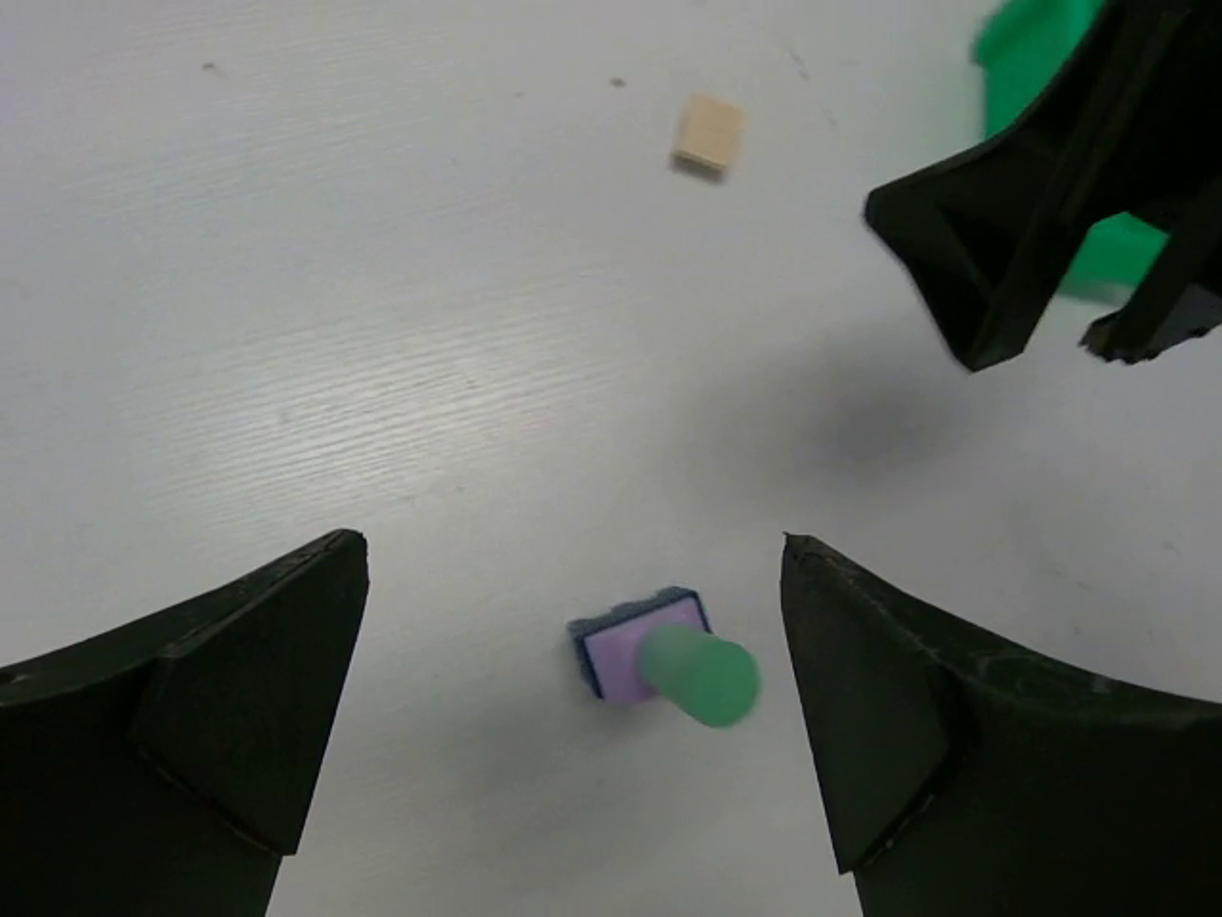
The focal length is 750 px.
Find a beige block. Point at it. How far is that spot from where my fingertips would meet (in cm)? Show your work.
Where the fingertips would meet: at (569, 550), depth: about 14.9 cm
Beige block: at (711, 132), depth: about 39.9 cm
Ahead = object depth - fingertip depth = 39.9 - 14.9 = 25.0 cm
Right of the fingertips: about 6.7 cm
Down from the fingertips: about -19.5 cm
Total distance = sqrt(ahead^2 + right^2 + down^2) = sqrt(25.0^2 + 6.7^2 + (-19.5)^2) = 32.4 cm
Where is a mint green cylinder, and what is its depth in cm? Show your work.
Pixel: (697, 669)
Edges: (680, 708), (716, 636)
Size in pixels = sqrt((716 - 680)^2 + (708 - 636)^2) = 80 px
Real size: about 2.7 cm
Distance from the camera = focal length * real size / size in pixels = 750 * 2.7 / 80 = 25.3 cm
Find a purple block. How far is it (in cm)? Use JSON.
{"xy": [613, 644], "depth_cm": 31.5}
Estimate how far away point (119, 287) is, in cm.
34.9
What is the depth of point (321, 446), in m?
0.360
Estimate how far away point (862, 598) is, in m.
0.105
